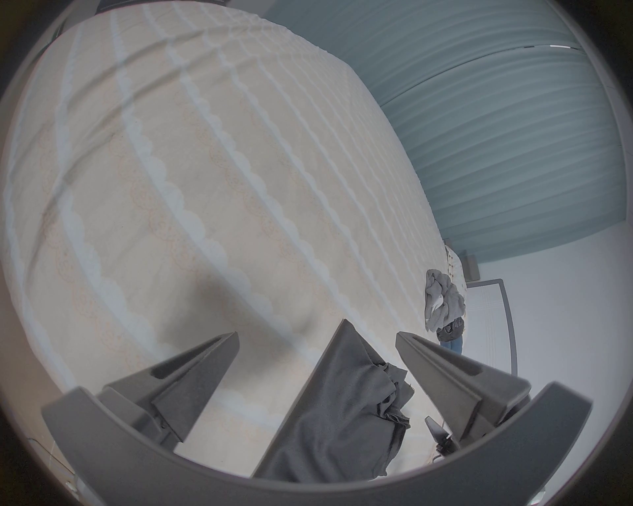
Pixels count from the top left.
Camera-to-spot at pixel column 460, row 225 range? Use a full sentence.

Measured from the camera, the spot at pixel column 460, row 225 is 129.5 cm away.

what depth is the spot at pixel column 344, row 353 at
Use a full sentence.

The range from the camera to the spot at pixel column 344, row 353 is 18.4 cm.

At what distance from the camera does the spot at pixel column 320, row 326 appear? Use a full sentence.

The camera is separated from the spot at pixel column 320, row 326 by 18.2 cm.

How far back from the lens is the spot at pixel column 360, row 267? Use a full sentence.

The spot at pixel column 360, row 267 is at a depth of 25.6 cm.

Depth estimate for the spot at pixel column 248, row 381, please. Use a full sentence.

The depth of the spot at pixel column 248, row 381 is 11.7 cm.

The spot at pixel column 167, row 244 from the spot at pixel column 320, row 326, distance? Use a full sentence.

The direct distance between the spot at pixel column 167, row 244 and the spot at pixel column 320, row 326 works out to 16.6 cm.

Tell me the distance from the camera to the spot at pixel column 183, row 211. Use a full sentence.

From where the picture was taken, the spot at pixel column 183, row 211 is about 11.2 cm away.

